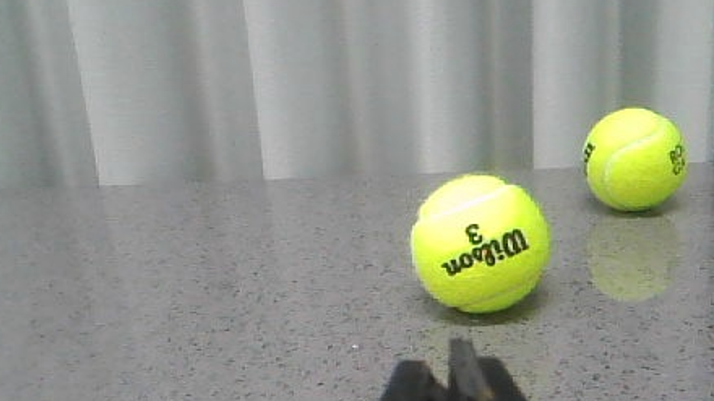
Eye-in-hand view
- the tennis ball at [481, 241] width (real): 2.6 in
